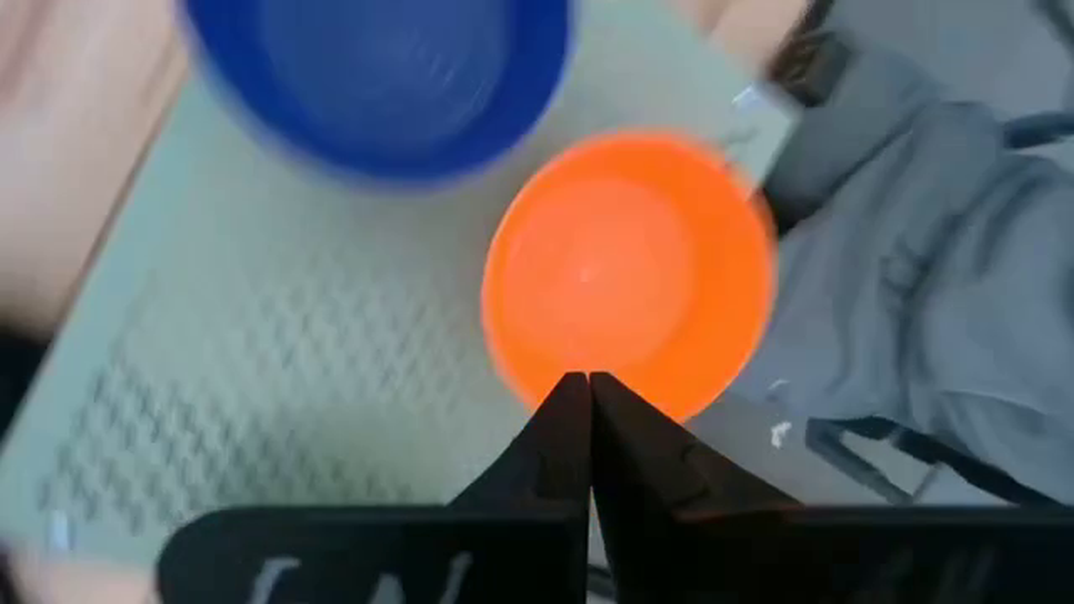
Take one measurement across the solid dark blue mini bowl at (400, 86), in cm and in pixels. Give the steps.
Actual size ≈ 10.2 cm
Edge pixels: (235, 90), (554, 90)
Size in pixels = 554 - 235 = 319 px
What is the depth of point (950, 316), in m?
0.656
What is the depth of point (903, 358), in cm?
69.1
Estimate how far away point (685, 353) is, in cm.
24.3
